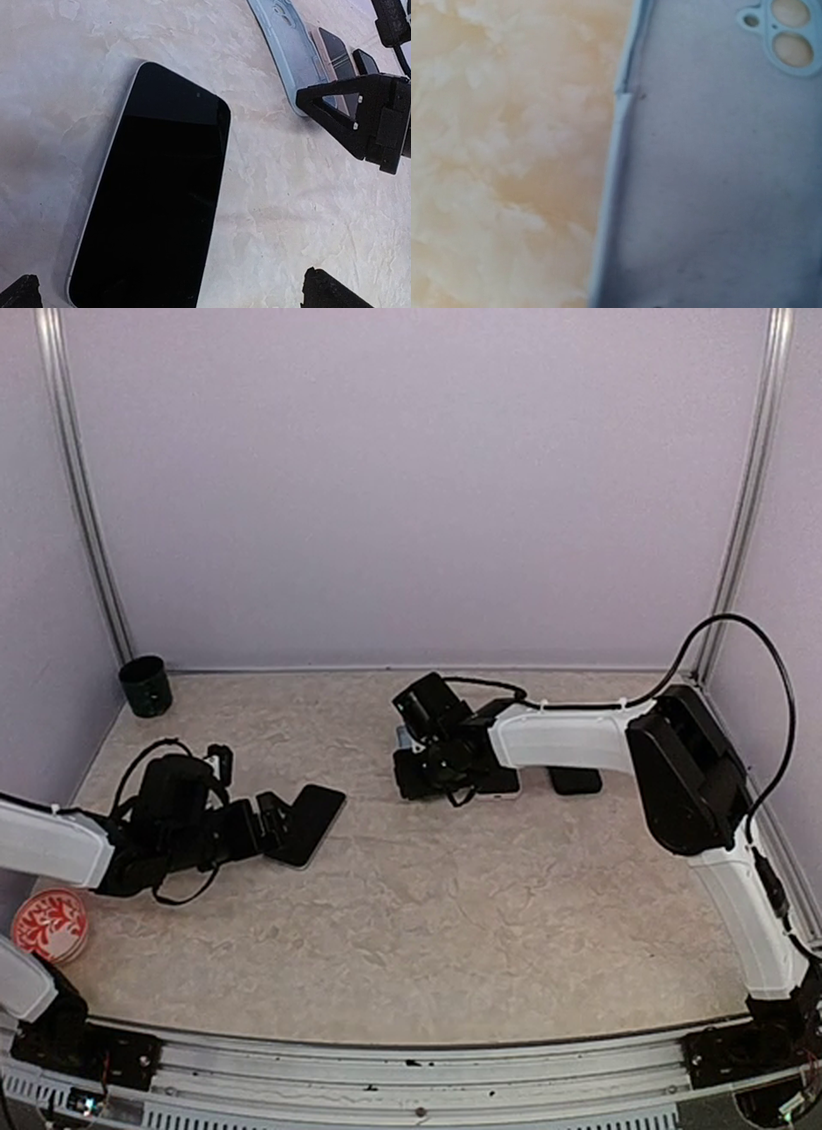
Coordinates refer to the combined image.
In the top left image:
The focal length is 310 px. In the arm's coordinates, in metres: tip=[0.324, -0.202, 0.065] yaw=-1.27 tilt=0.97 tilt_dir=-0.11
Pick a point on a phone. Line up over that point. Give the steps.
Phone: at (154, 192)
Where the gripper would land: (116, 284)
Gap right in the picture ~ 0.020 m
Gap up in the picture ~ 0.048 m
Picture right, in the arm's axes = (cos(yaw), sin(yaw)) = (cos(-1.27), sin(-1.27)) = (0.296, -0.955)
Picture up, in the arm's axes = (-sin(yaw), cos(yaw)) = (0.955, 0.296)
Move = gap right * picture right + gap up * picture up = 0.020 * (0.296, -0.955) + 0.048 * (0.955, 0.296) = (0.052, -0.005) m
Goal = tip + move = (0.324, -0.202) + (0.052, -0.005) = (0.376, -0.207) m
Length of the move = sqrt(0.052**2 + (-0.005)**2) = 0.052 m
Lined up already (within 0.02 m)? 0.052 >= 0.02, so no
